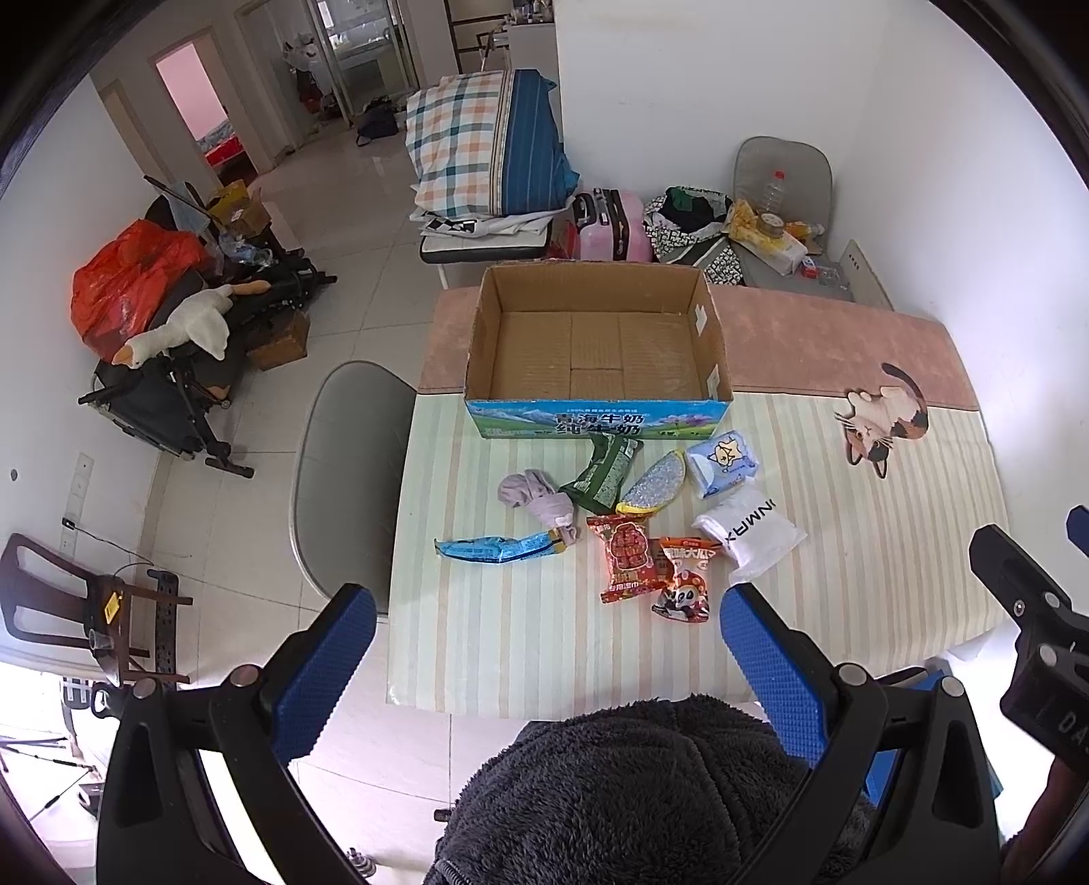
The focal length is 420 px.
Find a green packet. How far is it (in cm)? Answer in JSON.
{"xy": [603, 474], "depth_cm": 51.7}
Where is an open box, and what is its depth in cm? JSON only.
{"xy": [599, 355], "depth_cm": 63.0}
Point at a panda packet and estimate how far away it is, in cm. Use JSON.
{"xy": [685, 579], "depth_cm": 47.1}
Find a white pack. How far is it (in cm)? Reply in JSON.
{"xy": [753, 535], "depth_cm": 46.1}
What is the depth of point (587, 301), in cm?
64.4
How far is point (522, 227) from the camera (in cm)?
115.2
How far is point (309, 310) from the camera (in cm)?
173.4
